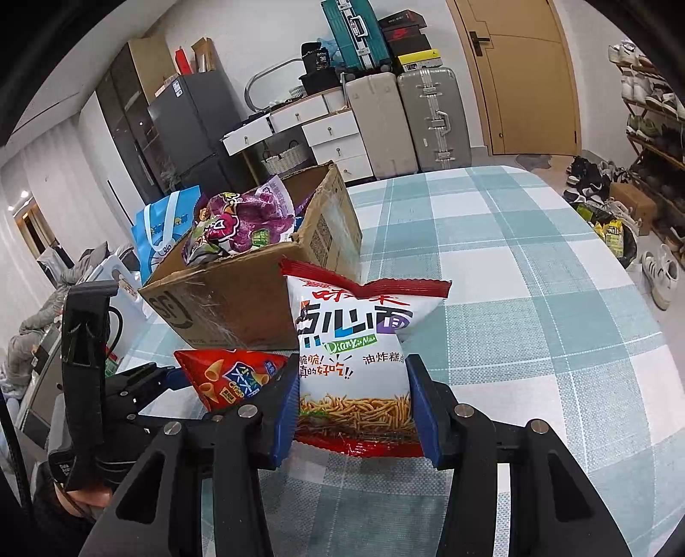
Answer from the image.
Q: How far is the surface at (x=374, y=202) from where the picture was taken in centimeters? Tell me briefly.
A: Roughly 43.7 centimetres.
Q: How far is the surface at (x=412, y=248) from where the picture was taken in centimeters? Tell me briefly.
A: Roughly 30.4 centimetres.
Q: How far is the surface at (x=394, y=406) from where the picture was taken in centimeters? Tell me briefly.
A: Roughly 10.5 centimetres.
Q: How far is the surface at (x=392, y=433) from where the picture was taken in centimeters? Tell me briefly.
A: Roughly 10.6 centimetres.
